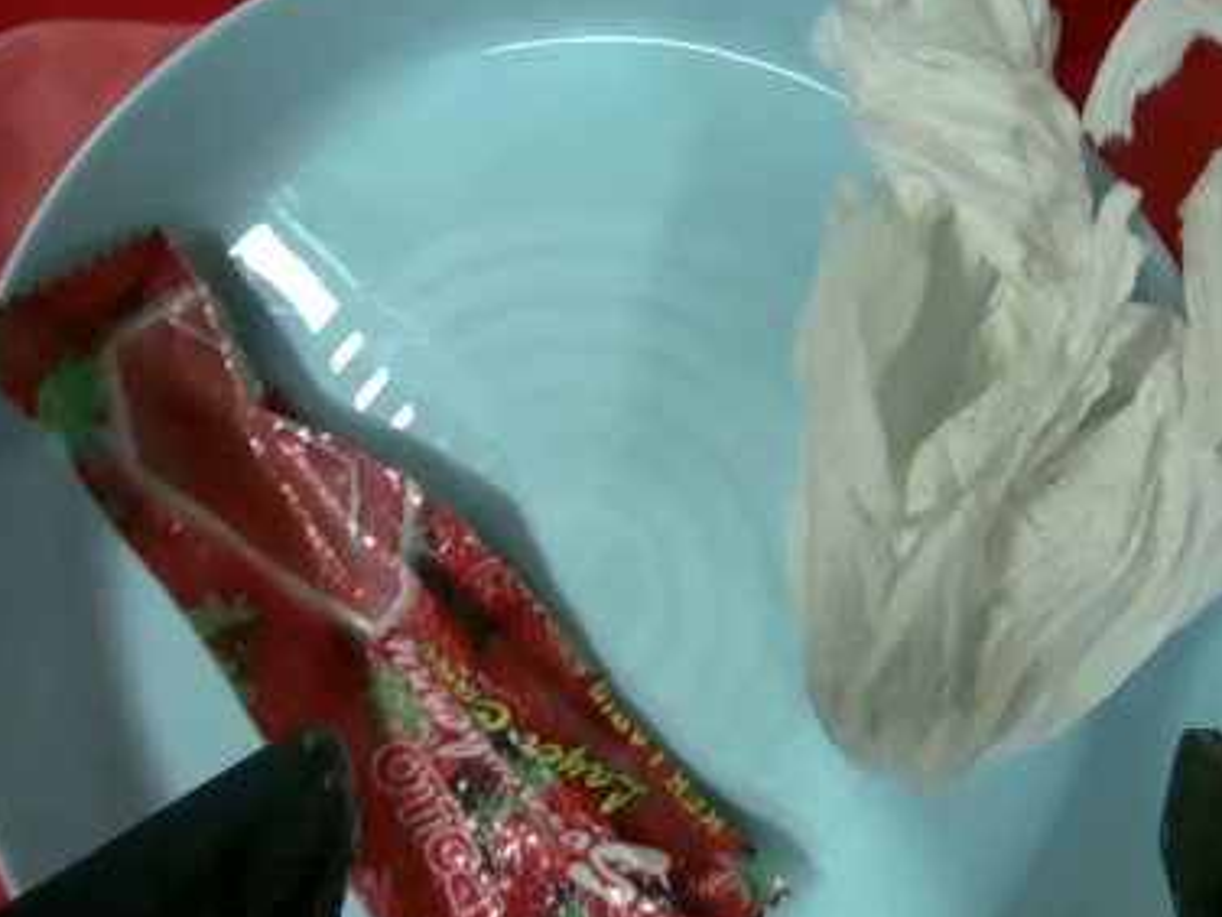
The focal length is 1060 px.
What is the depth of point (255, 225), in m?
0.15
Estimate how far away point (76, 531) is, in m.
0.16
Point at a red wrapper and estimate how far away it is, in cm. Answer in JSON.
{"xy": [554, 863], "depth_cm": 14.8}
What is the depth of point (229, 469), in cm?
15.3
